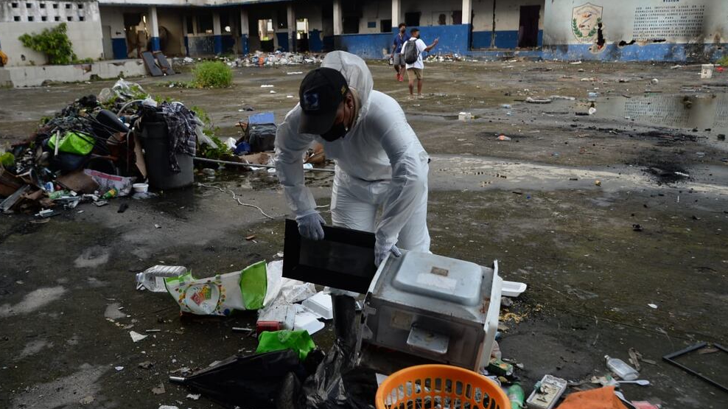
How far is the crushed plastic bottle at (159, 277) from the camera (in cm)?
397.9
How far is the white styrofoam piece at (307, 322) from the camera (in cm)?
336.7
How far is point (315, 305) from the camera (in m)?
3.56
